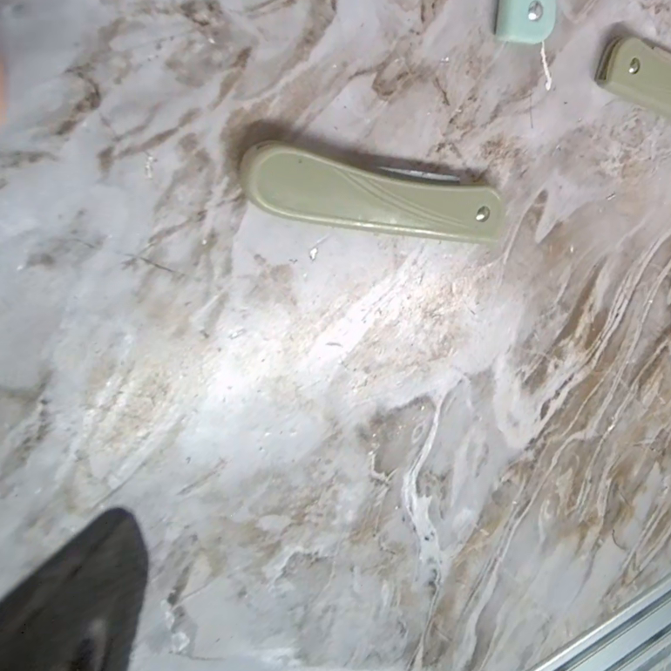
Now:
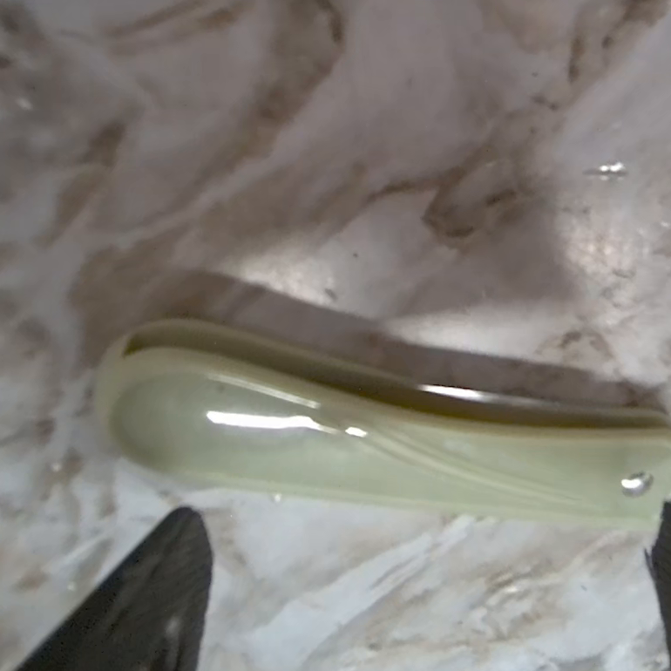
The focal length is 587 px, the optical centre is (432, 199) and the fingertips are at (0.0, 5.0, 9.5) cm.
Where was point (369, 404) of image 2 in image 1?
[359, 174]
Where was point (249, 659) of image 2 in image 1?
[296, 387]
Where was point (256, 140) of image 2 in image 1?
[303, 53]
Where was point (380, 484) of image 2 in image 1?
[367, 218]
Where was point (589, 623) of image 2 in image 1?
[480, 340]
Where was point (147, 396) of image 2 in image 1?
[264, 174]
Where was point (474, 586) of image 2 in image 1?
[416, 315]
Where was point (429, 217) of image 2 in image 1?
[374, 86]
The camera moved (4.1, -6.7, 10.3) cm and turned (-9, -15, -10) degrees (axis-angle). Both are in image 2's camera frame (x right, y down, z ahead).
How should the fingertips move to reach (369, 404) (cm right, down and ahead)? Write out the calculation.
Same point in image 1: (359, 174)
Lens distortion: small
With the camera's turn undone = (359, 174) rotated by (9, 15, 10) degrees = (527, 81)
Parallax in y = 81 - 404 = -323 px
Pixels from centre = 81 - 199 = -118 px
Depth = (focal length * move down - pixels from centre * move ahead) / parallax = (587 * (-6.7) - (-118) * 10.3) / (-323) = (-3932.9 - (-1215.4)) / (-323) = -2717.5 / (-323) = 8.4 cm
Right of the camera: about -0.9 cm
Down from the camera: about 2.7 cm
From the fingertips = (right, down, depth) - fingertips = (-0.9, 2.7, 8.4) - (0.0, 5.0, 9.5) = (-0.9, -2.3, -1.1) cm
Between the fingers? no
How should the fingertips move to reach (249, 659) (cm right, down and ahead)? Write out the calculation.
Same point in image 1: (296, 387)
Lens distortion: small
With the camera's turn undone = (296, 387) rotated by (9, 15, 10) degrees = (433, 274)
Parallax in y = 274 - 659 = -385 px
Pixels from centre = 274 - 199 = 75 px
Depth = (focal length * move down - pixels from centre * move ahead) / parallax = (587 * (-6.7) - 75 * 10.3) / (-385) = (-3932.9 - 772.5) / (-385) = -4705.4 / (-385) = 12.2 cm
Right of the camera: about -3.8 cm
Down from the camera: about 8.9 cm
From the fingertips = (right, down, depth) - fingertips = (-3.8, 8.9, 12.2) - (0.0, 5.0, 9.5) = (-3.8, 3.9, 2.7) cm
Between the fingers? no
